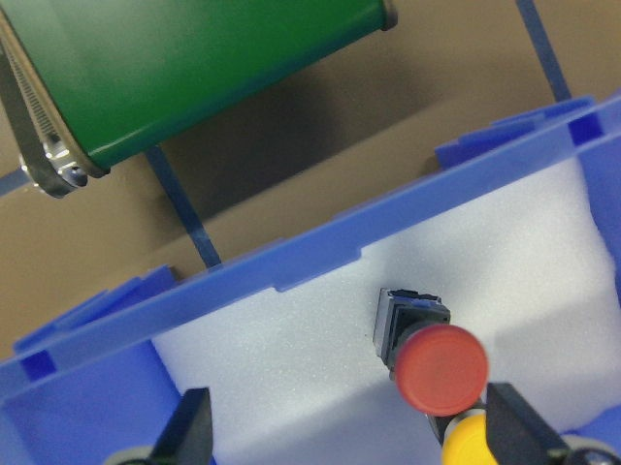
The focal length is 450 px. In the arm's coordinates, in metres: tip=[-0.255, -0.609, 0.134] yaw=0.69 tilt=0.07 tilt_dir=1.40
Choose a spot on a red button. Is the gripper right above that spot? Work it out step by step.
Red button: at (441, 367)
Where the gripper would land: (324, 319)
Offset right in the image ≈ 0.041 m
Offset up in the image ≈ 0.001 m
Image right, in the arm's axes = (cos(yaw), sin(yaw)) = (cos(0.69), sin(0.69)) = (0.771, 0.637)
Image up, in the arm's axes = (-sin(yaw), cos(yaw)) = (-0.637, 0.771)
Move = offset right × image right + offset up × image up = 0.041 × (0.771, 0.637) + 0.001 × (-0.637, 0.771) = (0.031, 0.027) m
Target = tip + move = (-0.255, -0.609) + (0.031, 0.027) = (-0.224, -0.582) m
Length of the move = √(0.031² + 0.027²) = 0.041 m
Lined up (within 0.02 m)? 0.041 ≥ 0.02, so no
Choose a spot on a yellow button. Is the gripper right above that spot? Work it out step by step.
Yellow button: at (464, 448)
Where the gripper would land: (324, 319)
Offset right in the image ≈ 0.053 m
Offset up in the image ≈ -0.036 m
Image right, in the arm's axes = (cos(yaw), sin(yaw)) = (cos(0.69), sin(0.69)) = (0.771, 0.637)
Image up, in the arm's axes = (-sin(yaw), cos(yaw)) = (-0.637, 0.771)
Move = offset right × image right + offset up × image up = 0.053 × (0.771, 0.637) + (-0.036) × (-0.637, 0.771) = (0.064, 0.006) m
Target = tip + move = (-0.255, -0.609) + (0.064, 0.006) = (-0.191, -0.603) m
Length of the move = √(0.064² + 0.006²) = 0.064 m
Lined up (within 0.02 m)? 0.064 ≥ 0.02, so no
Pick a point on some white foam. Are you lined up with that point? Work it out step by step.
White foam: at (516, 259)
Where the gripper would land: (324, 319)
Offset right in the image ≈ 0.113 m
Offset up in the image ≈ 0.033 m
Image right, in the arm's axes = (cos(yaw), sin(yaw)) = (cos(0.69), sin(0.69)) = (0.771, 0.637)
Image up, in the arm's axes = (-sin(yaw), cos(yaw)) = (-0.637, 0.771)
Move = offset right × image right + offset up × image up = 0.113 × (0.771, 0.637) + 0.033 × (-0.637, 0.771) = (0.066, 0.097) m
Target = tip + move = (-0.255, -0.609) + (0.066, 0.097) = (-0.189, -0.512) m
Length of the move = √(0.066² + 0.097²) = 0.117 m
Lined up (within 0.02 m)? 0.117 ≥ 0.02, so no
